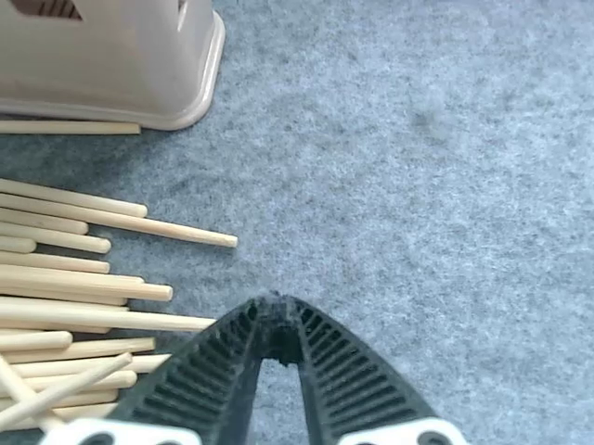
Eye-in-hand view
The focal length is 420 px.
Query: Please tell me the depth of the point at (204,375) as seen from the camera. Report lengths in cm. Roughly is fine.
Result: 9 centimetres
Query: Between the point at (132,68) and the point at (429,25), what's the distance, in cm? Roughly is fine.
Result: 15 centimetres
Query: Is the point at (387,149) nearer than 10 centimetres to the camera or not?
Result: No
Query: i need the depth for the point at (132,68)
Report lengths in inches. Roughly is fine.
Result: 6 inches
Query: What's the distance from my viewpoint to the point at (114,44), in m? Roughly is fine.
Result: 0.14 metres
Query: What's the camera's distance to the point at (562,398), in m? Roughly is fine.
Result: 0.15 metres
